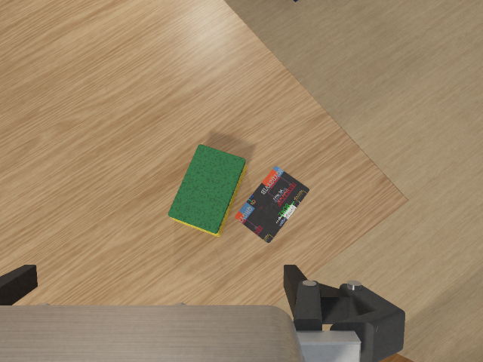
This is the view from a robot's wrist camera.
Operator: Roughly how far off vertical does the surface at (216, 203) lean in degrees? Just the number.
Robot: 90
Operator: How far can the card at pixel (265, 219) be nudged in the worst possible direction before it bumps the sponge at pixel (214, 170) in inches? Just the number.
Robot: 0.3
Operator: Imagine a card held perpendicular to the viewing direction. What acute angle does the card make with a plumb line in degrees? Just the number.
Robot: 72
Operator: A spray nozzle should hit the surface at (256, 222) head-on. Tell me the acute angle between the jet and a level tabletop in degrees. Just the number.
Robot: 90
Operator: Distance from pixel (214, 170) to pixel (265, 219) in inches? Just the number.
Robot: 3.4
